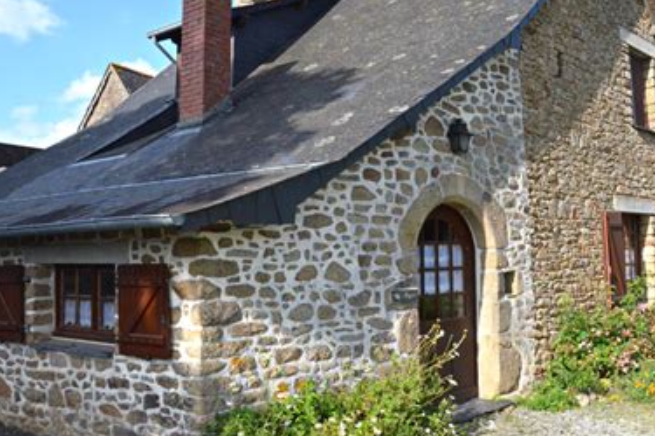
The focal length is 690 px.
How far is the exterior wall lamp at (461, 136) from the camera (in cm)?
639.8
